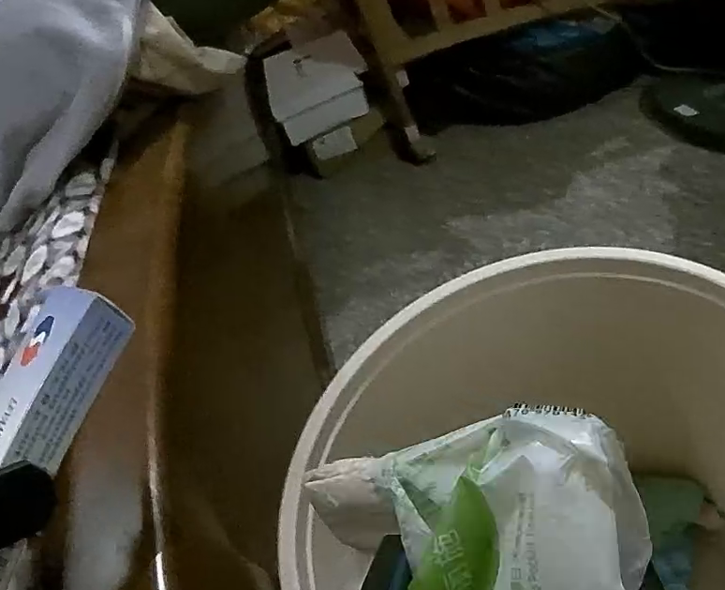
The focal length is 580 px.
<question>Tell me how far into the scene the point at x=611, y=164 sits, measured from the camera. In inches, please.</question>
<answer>35.0 in</answer>
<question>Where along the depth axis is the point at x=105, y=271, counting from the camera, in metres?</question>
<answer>0.314 m</answer>
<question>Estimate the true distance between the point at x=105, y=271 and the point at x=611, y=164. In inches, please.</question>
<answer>32.5 in</answer>
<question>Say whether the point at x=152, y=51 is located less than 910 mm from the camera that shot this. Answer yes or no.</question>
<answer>Yes</answer>
